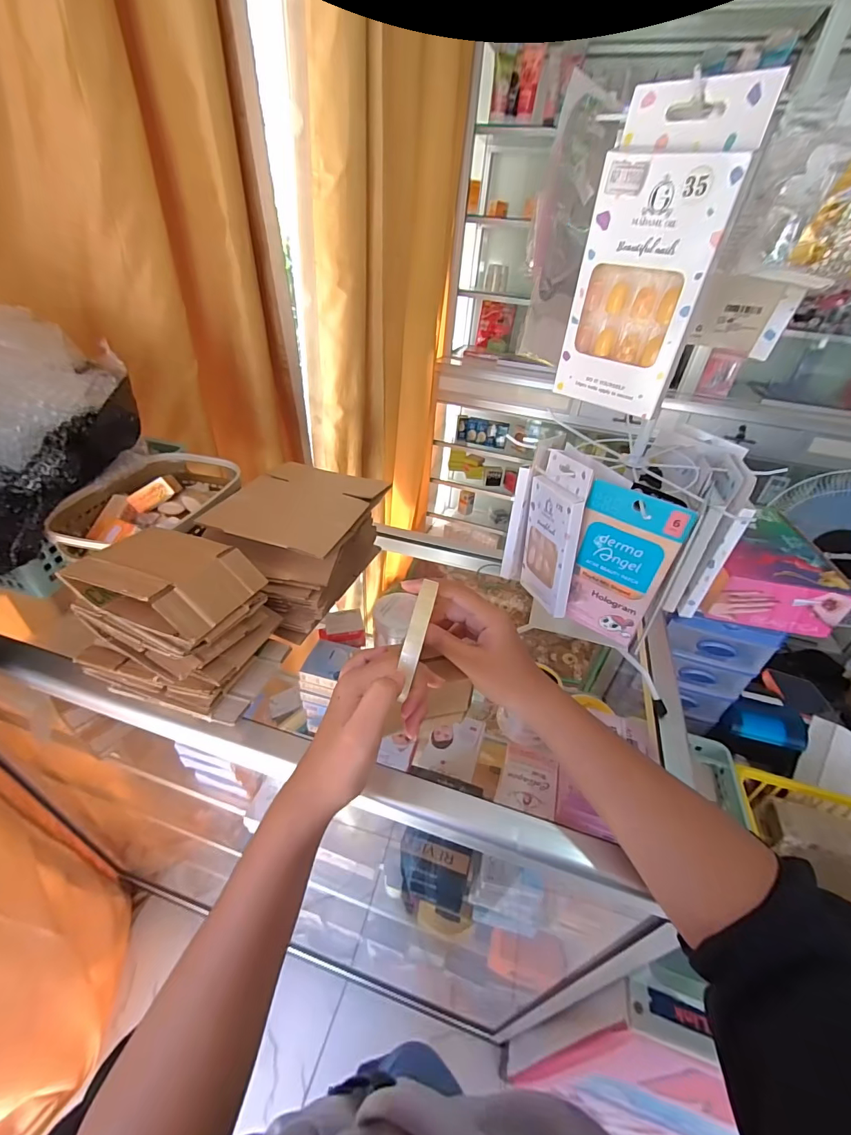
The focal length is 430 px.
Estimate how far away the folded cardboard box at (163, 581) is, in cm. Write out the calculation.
Edges: (60, 573), (266, 582)
Physical size ~ 19.3 cm
Size in the image = sqrt((266 - 60)**2 + (582 - 573)**2) = 206 px
Distance from the camera = focal length * physical size / size in the image = 430 * 19.3 / 206 = 40.3 cm
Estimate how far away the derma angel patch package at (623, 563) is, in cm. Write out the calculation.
Edges: (650, 493), (579, 625)
Physical size ~ 13.1 cm
Size in the image = sqrt((650 - 579)**2 + (625 - 493)**2) = 150 px
Distance from the camera = focal length * physical size / size in the image = 430 * 13.1 / 150 = 37.6 cm
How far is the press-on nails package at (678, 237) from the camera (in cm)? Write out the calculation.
Edges: (716, 74), (587, 403)
Physical size ~ 19.4 cm
Size in the image = sqrt((716 - 587)**2 + (403 - 74)**2) = 353 px
Distance from the camera = focal length * physical size / size in the image = 430 * 19.4 / 353 = 23.6 cm
